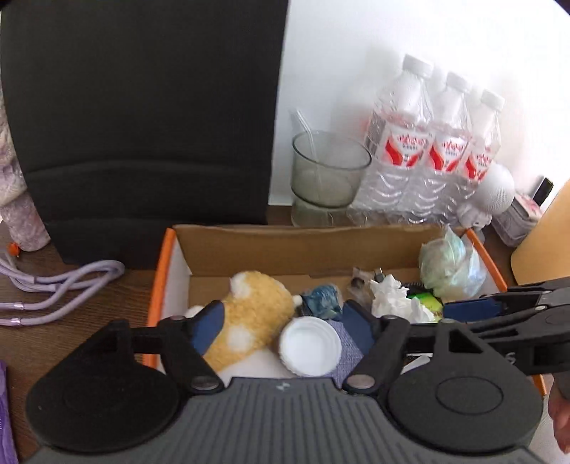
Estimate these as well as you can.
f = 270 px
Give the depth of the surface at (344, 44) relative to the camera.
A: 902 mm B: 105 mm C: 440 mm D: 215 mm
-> D: 215 mm
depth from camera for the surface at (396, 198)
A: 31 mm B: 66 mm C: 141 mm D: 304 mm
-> D: 304 mm
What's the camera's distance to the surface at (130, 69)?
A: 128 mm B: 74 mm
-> A: 128 mm
